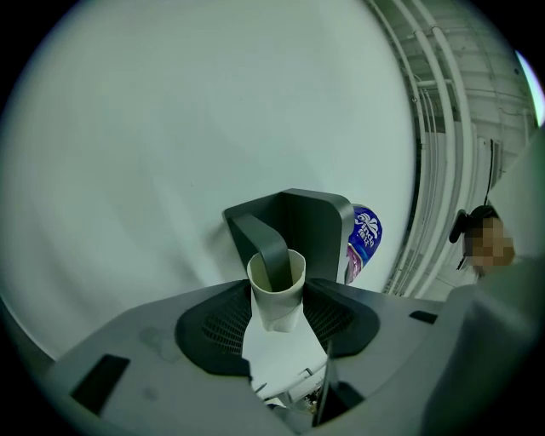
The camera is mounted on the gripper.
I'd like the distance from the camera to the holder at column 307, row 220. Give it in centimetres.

I'd estimate 13.8 cm.

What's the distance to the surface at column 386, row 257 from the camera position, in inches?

The camera is 25.9 in from the surface at column 386, row 257.

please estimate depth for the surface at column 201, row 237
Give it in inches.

Somewhere near 5.3 in.

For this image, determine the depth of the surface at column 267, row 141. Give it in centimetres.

Around 14.2 cm.

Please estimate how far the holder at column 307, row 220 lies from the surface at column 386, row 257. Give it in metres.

0.898 m

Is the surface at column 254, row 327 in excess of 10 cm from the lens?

Yes

